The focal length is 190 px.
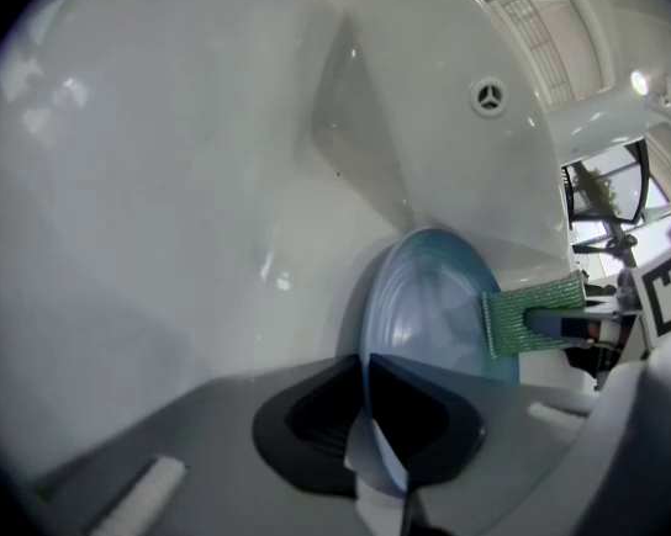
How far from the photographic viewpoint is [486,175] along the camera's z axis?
113 millimetres

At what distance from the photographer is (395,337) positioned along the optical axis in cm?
12.9

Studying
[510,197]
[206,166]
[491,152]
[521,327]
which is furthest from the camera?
[521,327]

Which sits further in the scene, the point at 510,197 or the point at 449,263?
the point at 449,263

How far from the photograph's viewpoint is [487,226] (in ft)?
0.510

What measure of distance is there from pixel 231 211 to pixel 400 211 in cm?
13.1

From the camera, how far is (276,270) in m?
0.094

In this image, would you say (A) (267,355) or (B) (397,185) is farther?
(B) (397,185)

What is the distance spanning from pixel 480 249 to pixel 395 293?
0.143 metres

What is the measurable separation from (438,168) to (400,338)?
136 millimetres

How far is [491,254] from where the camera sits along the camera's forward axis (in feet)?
0.608

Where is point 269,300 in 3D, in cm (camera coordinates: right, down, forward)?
(-3.3, 1.6, 9.0)

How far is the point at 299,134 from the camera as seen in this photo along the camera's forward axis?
0.315 ft

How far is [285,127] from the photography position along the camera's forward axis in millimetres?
88

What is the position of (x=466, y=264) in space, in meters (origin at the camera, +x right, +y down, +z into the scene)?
(0.152, -0.004, 0.184)

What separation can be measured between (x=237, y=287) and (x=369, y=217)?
4.04 inches

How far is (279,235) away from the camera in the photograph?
0.314 feet

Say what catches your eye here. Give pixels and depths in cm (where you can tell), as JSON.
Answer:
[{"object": "small round fitting", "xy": [487, 95]}, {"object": "blue plate", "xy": [433, 312], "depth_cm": 15.1}]
